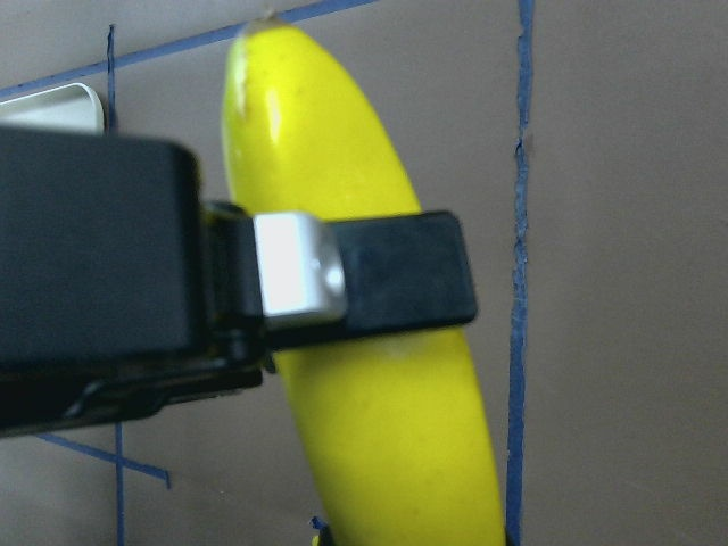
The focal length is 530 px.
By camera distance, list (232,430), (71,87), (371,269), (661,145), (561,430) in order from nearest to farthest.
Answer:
(371,269) → (661,145) → (561,430) → (232,430) → (71,87)

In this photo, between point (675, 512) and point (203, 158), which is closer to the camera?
point (675, 512)

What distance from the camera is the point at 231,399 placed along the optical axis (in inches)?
17.90

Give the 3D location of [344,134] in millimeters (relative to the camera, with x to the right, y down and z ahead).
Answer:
(-5, -30, 115)

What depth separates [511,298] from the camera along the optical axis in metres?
0.333

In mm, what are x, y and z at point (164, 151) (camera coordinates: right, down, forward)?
(-30, -18, 77)

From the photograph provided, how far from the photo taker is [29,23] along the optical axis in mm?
580

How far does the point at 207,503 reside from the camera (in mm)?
475

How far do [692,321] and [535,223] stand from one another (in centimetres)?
10.0

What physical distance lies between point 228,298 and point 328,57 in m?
0.064

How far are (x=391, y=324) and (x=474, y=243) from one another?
25.5 centimetres

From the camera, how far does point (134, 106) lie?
500 millimetres

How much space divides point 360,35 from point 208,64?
0.491ft

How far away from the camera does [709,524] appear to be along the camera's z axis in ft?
0.937

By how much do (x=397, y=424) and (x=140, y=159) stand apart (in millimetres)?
70

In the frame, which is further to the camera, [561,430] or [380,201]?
[561,430]

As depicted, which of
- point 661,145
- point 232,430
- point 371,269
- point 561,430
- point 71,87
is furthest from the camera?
point 71,87

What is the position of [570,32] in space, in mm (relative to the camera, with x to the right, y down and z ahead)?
(120, -140, 309)

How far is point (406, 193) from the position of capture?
120mm

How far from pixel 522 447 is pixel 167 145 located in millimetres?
315

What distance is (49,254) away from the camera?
0.068 m

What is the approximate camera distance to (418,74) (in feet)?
1.171

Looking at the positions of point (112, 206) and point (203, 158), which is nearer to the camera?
point (112, 206)
